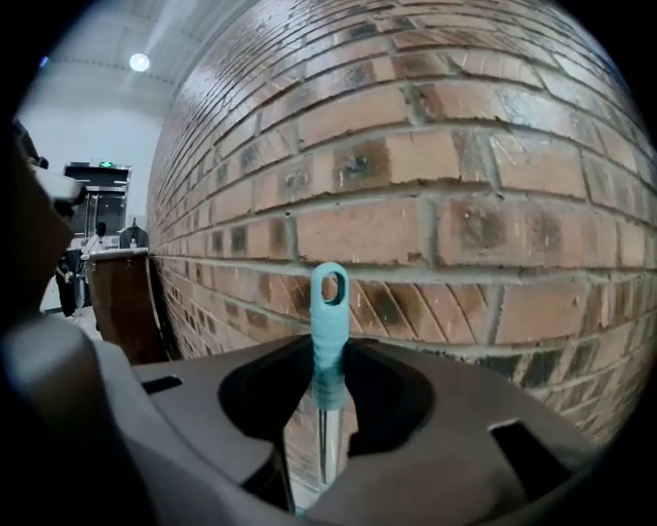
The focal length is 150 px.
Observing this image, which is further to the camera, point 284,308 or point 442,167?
point 284,308

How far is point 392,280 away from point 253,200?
18.8cm

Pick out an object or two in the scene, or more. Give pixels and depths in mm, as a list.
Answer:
- grip [329, 354]: 95 mm

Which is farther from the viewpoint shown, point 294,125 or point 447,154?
point 294,125

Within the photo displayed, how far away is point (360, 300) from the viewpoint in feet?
0.431

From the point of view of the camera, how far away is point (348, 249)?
13.1 centimetres

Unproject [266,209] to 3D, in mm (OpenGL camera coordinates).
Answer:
(-75, 62, -173)

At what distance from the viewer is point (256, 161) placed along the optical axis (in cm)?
17.7

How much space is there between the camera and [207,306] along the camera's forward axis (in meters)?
0.291

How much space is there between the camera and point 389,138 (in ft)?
0.342

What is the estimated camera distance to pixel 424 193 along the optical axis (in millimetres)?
99

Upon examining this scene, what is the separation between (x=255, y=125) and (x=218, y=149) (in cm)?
12.4

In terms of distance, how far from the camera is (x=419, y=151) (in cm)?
9.6

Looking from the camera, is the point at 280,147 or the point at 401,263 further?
the point at 280,147

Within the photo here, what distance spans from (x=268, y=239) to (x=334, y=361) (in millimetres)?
143

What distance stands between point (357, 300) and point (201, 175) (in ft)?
1.364

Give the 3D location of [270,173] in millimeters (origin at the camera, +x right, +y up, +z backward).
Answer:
(-70, 106, -166)

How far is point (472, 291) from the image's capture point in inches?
3.48
